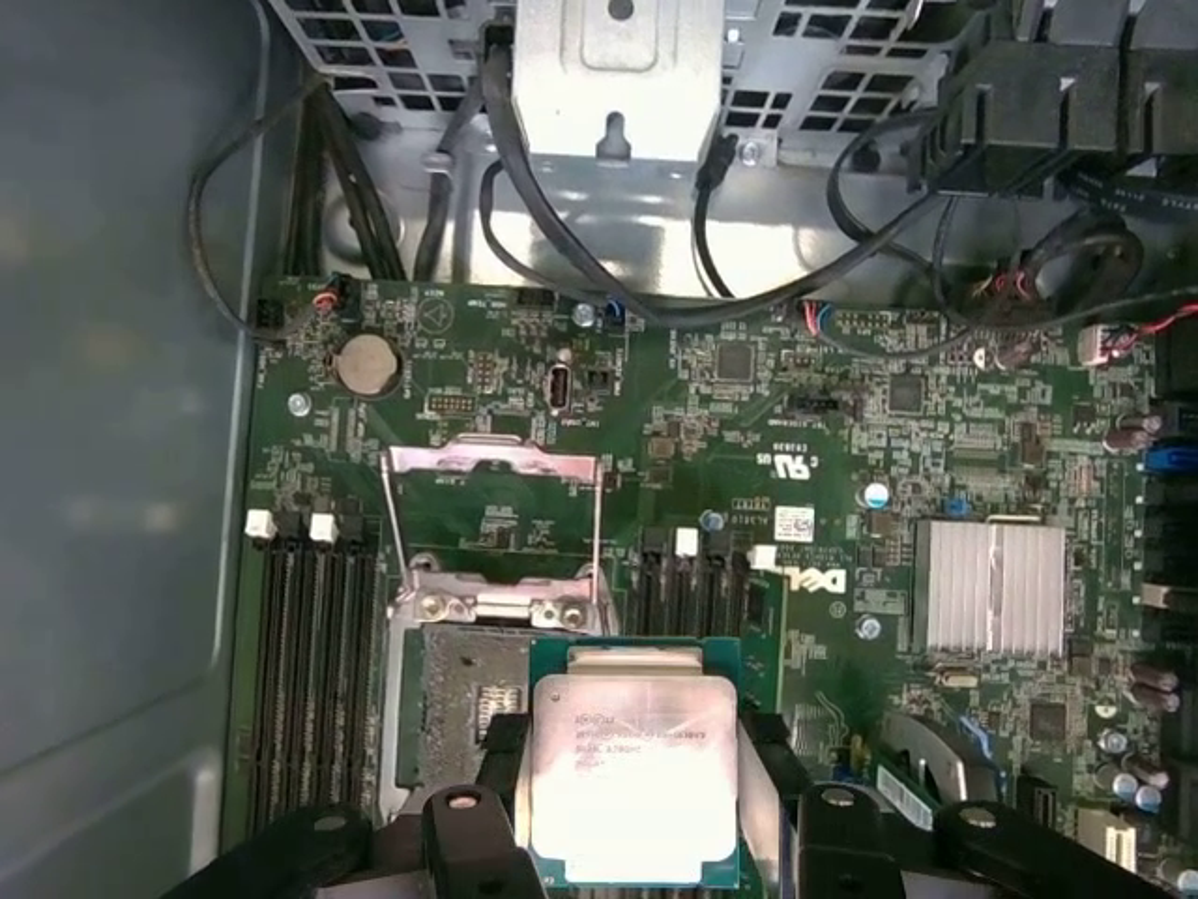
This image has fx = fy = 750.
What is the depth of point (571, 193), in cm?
26.7
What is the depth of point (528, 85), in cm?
17.1
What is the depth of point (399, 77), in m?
0.240
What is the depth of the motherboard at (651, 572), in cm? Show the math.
Real span: about 29.9 cm
Edges: (241, 561), (1138, 586)
Apparent span = sqrt((1138 - 241)^2 + (586 - 561)^2) = 897 px
Depth = focal length * real span / apparent span = 750 * 29.9 / 897 = 25.0 cm
